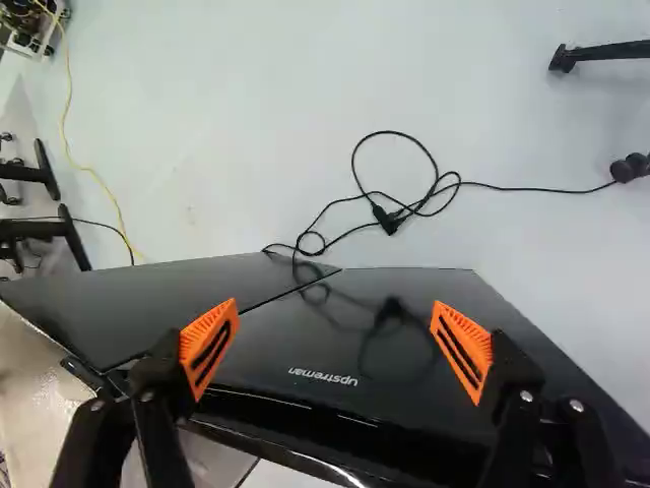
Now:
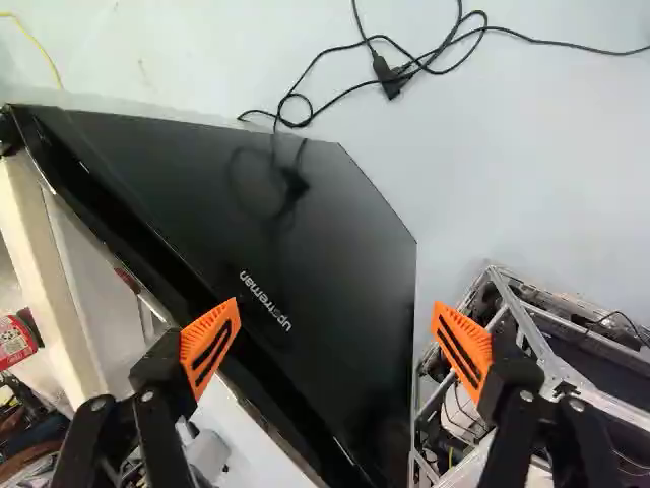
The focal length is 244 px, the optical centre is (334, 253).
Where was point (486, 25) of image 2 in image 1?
[461, 181]
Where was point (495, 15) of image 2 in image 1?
[465, 174]
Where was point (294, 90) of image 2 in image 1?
[309, 229]
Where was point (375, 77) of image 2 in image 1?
[375, 220]
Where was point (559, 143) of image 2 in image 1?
[548, 266]
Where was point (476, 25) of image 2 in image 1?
[452, 182]
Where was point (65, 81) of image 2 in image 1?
[125, 217]
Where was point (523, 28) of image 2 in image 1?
[491, 181]
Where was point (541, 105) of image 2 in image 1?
[522, 236]
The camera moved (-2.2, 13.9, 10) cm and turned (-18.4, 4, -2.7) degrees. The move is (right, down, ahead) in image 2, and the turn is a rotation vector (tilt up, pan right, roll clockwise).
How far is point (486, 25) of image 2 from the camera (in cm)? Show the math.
Match in image 1: (461, 181)
Lens distortion: too large to triangulate
Depth ≈ 64.8 cm
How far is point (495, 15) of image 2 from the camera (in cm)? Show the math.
Match in image 1: (465, 174)
Lens distortion: too large to triangulate
Depth ≈ 63.4 cm
